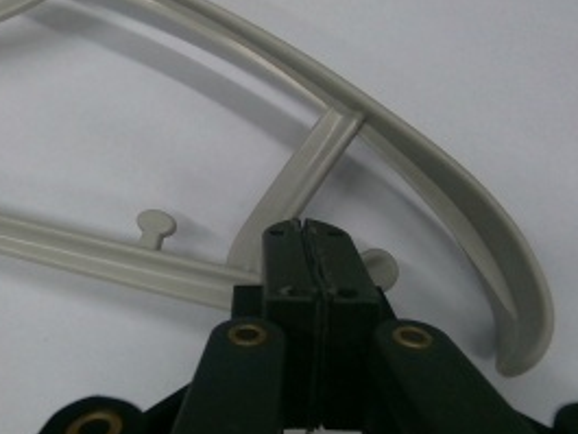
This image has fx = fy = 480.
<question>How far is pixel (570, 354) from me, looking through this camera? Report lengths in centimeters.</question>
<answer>Approximately 12.0 cm.</answer>
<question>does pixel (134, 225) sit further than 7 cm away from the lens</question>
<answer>Yep</answer>
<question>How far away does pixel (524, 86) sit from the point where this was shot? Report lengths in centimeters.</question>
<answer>About 15.2 cm from the camera.</answer>
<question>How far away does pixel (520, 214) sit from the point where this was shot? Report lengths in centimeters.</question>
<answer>Estimated at 13.5 cm.</answer>
